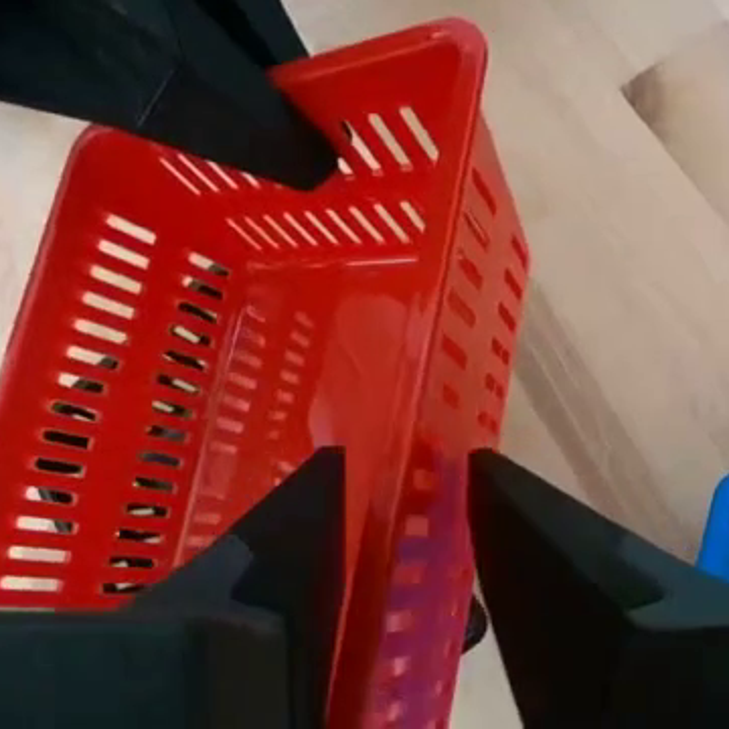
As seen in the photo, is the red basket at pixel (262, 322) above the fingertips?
yes

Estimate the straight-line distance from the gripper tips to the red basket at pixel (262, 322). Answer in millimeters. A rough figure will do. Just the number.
89

